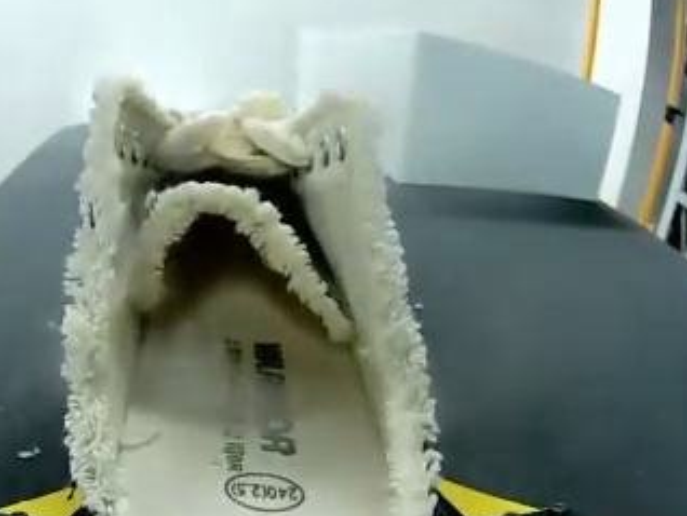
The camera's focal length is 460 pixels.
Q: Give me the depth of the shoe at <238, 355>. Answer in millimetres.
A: 128 millimetres
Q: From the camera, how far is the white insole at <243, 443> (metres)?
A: 0.098 metres
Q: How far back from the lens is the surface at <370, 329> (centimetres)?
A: 10.0 centimetres
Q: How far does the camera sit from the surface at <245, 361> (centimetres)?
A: 12.6 centimetres
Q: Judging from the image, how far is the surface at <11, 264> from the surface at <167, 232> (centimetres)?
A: 17.1 centimetres
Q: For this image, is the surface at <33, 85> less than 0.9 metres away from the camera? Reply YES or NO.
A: NO
